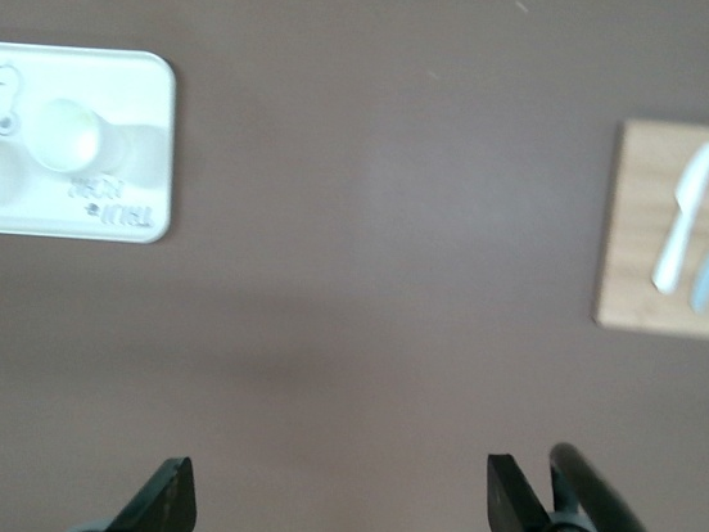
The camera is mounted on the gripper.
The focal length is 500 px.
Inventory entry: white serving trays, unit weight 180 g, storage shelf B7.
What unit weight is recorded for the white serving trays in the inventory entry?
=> 180 g
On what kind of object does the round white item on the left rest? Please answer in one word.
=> Tray
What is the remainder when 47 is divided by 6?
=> The remainder is 5.
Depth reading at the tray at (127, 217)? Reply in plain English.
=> Along the camera's viewing axis, the tray at (127, 217) is 60.7 cm out.
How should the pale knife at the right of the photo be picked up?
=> It should be grasped by its handle, keeping clear of the blade.
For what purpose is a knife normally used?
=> Cutting or spreading food
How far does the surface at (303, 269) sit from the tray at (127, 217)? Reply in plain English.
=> The real-world distance between the tray at (127, 217) and the surface at (303, 269) is approximately 22.0 cm.
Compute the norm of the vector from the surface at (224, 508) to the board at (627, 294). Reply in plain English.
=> The distance separating the surface at (224, 508) and the board at (627, 294) is roughly 56.1 cm.
